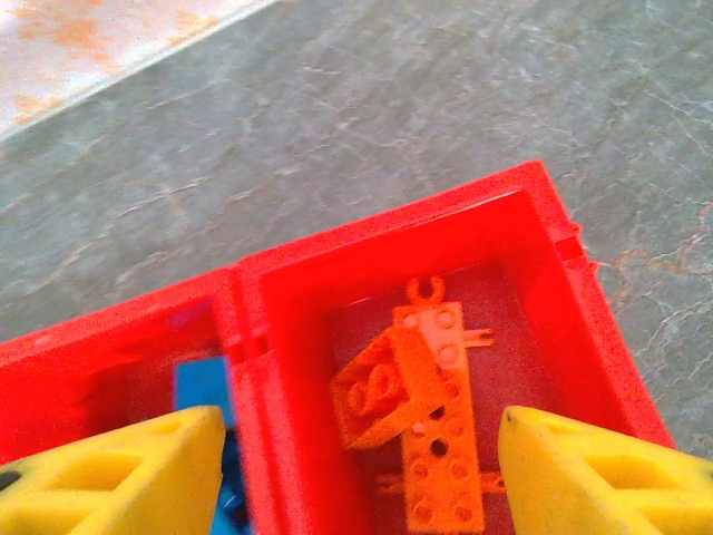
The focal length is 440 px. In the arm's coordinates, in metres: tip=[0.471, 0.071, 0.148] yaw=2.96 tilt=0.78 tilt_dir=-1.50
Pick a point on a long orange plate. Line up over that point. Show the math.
Long orange plate: at (449, 479)
Where the gripper would land: (412, 413)
Offset right in the picture ≈ 0.011 m
Offset up in the picture ≈ -0.027 m
Picture right, in the arm's axes = (cos(yaw), sin(yaw)) = (cos(2.96), sin(2.96)) = (-0.984, 0.181)
Picture up, in the arm's axes = (-sin(yaw), cos(yaw)) = (-0.181, -0.984)
Move = offset right × picture right + offset up × picture up = 0.011 × (-0.984, 0.181) + (-0.027) × (-0.181, -0.984) = (-0.006, 0.029) m
Goal = tip + move = (0.471, 0.071) + (-0.006, 0.029) = (0.465, 0.100) m
Length of the move = √((-0.006)² + 0.029²) = 0.030 m
Already lined up (within 0.02 m)? 0.030 ≥ 0.02, so no
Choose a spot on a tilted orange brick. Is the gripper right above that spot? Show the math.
Tilted orange brick: at (379, 392)
Where the gripper would land: (412, 413)
Offset right in the picture ≈ -0.014 m
Offset up in the picture ≈ 0.009 m
Picture right, in the arm's axes = (cos(yaw), sin(yaw)) = (cos(2.96), sin(2.96)) = (-0.984, 0.181)
Picture up, in the arm's axes = (-sin(yaw), cos(yaw)) = (-0.181, -0.984)
Move = offset right × picture right + offset up × picture up = -0.014 × (-0.984, 0.181) + 0.009 × (-0.181, -0.984) = (0.012, -0.011) m
Goal = tip + move = (0.471, 0.071) + (0.012, -0.011) = (0.483, 0.060) m
Length of the move = √(0.012² + (-0.011)²) = 0.016 m
Lined up (within 0.02 m)? 0.016 < 0.02, so yes
